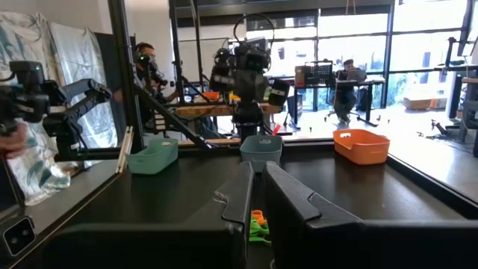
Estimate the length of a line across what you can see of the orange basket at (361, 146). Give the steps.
Actual span ≈ 13.5 cm
Edge pixels: (334, 146), (388, 146)
Span in the image = 388 - 334 = 54 px
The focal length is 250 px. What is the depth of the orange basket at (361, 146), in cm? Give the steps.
Depth = focal length * actual span / span in the image = 250 * 13.5 / 54 = 62.5 cm
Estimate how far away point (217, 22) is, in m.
3.63
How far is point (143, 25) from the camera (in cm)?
300.9
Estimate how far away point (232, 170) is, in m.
0.64
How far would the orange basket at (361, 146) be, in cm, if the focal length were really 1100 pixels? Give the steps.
Depth = focal length * actual span / span in the image = 1100 * 13.5 / 54 = 275.0 cm
